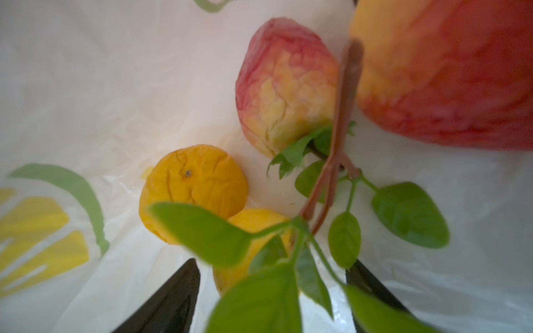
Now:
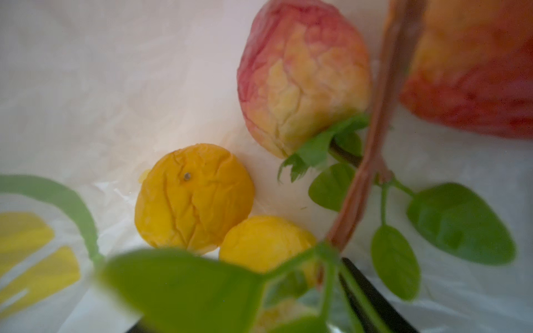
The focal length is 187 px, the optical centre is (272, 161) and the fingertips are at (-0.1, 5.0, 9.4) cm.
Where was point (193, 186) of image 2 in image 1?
[193, 181]
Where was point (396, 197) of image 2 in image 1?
[365, 192]
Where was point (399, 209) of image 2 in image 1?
[366, 201]
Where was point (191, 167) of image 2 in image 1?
[192, 165]
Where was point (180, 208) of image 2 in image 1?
[181, 200]
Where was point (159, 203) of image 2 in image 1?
[162, 195]
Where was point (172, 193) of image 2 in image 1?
[174, 187]
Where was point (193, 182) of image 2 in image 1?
[193, 178]
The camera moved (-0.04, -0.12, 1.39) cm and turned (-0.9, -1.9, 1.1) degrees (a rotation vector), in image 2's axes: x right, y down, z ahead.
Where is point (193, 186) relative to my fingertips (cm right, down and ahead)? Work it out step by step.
Same point in image 1: (193, 181)
Lens distortion: small
Corrected for the turn = (193, 181) rotated by (0.9, 1.9, -1.1) degrees = (201, 179)
Parallax in x = 201 − 193 = 8 px, too small to triangulate
Depth ≈ 9.3 cm
Right of the camera = (x − centre x) × depth ÷ focal length = (193 − 272) × 9.3 ÷ 187 = -3.9 cm
Down from the camera = (y − centre y) × depth ÷ focal length = (186 − 161) × 9.3 ÷ 187 = 1.2 cm
From the fingertips = (right, down, depth) − fingertips = (-3.9, 1.2, 9.3) − (-0.1, 5.0, 9.4) = (-3.8, -3.8, -0.1) cm
Between the fingers? no
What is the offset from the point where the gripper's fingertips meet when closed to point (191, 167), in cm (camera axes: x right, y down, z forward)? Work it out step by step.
Same point in image 1: (192, 165)
Lens distortion: small
Corrected for the turn = (192, 165) rotated by (0.9, 1.9, -1.1) degrees = (199, 163)
Parallax in x = 199 − 191 = 8 px, too small to triangulate
Depth ≈ 9.5 cm
Right of the camera = (x − centre x) × depth ÷ focal length = (191 − 272) × 9.5 ÷ 187 = -4.1 cm
Down from the camera = (y − centre y) × depth ÷ focal length = (167 − 161) × 9.5 ÷ 187 = 0.3 cm
From the fingertips = (right, down, depth) − fingertips = (-4.1, 0.3, 9.5) − (-0.1, 5.0, 9.4) = (-4.0, -4.7, 0.1) cm
Between the fingers? no
